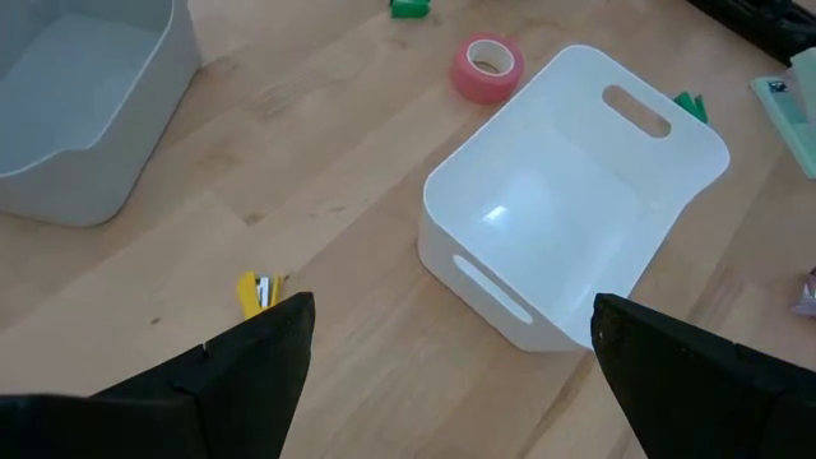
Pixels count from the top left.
<question>If this image were spun half a turn, would the gripper appear left of the red tape roll?</question>
<answer>no</answer>
<question>To nudge the red tape roll with the gripper, which way should the gripper head, left or right, from the camera's view?</question>
<answer>right</answer>
<question>If someone blew on the white tray at (559, 195) from the side facing away from the middle of the photo, which way would it drift in the image, right or left?</question>
<answer>left</answer>
